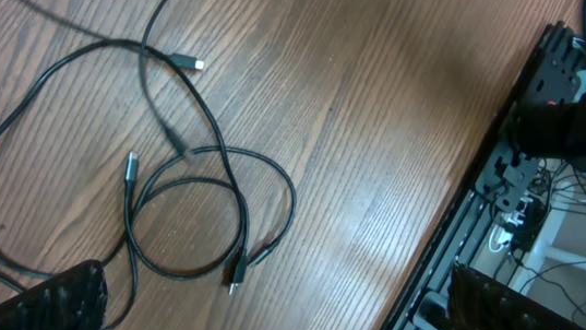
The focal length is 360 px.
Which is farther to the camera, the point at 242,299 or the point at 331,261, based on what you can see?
the point at 331,261

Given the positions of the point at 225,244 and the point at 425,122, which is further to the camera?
the point at 425,122

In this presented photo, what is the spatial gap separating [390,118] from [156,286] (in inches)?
12.45

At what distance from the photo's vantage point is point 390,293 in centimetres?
43.9

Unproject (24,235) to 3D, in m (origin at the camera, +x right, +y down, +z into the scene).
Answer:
(-0.252, 0.066, 0.324)

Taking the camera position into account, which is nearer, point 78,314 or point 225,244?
point 78,314

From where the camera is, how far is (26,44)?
312 millimetres

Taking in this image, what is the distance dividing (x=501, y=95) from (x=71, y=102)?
500mm

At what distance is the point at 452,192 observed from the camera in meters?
0.453

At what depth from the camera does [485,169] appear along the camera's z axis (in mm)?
430

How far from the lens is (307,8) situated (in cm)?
38.3

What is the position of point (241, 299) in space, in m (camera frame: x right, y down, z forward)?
(-0.056, 0.146, 0.387)

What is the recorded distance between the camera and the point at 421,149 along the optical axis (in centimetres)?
43.5

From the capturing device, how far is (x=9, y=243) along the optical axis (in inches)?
12.63

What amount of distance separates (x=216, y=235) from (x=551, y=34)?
493 millimetres

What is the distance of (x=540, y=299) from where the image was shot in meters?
1.590

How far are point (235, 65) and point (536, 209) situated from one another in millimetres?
1717
